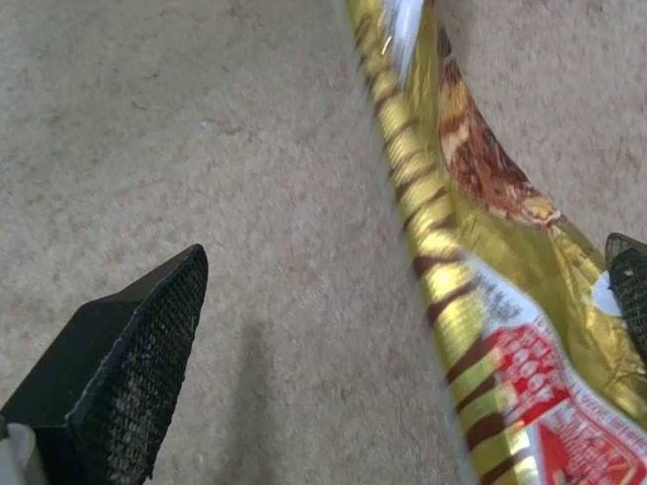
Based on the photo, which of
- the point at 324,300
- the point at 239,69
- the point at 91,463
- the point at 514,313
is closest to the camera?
the point at 91,463

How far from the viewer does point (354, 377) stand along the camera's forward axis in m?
0.135

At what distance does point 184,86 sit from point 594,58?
0.521ft

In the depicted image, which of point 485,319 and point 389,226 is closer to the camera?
point 485,319

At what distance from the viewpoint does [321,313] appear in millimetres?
145

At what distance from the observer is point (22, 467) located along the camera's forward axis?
6.9 cm

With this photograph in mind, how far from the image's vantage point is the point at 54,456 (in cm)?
7.4

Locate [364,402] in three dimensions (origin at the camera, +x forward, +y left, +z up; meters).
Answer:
(0.131, -0.012, -0.032)

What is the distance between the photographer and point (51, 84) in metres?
0.206

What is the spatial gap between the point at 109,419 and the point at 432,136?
94 mm

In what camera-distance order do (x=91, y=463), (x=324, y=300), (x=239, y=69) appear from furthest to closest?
(x=239, y=69)
(x=324, y=300)
(x=91, y=463)

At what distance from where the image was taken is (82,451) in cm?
7.5

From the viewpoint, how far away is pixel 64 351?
8.6cm

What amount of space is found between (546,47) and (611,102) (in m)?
0.030

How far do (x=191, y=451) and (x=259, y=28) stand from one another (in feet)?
0.431

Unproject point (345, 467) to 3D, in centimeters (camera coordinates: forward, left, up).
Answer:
(12.4, -0.6, -4.3)

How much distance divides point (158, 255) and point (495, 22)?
0.144 metres

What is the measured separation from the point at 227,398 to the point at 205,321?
20 mm

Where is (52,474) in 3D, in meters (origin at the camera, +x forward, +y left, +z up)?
(0.075, 0.040, -0.026)

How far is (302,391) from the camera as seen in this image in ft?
0.445

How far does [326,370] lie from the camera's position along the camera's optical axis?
137 mm

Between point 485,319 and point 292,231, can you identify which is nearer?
point 485,319

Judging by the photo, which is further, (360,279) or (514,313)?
(360,279)
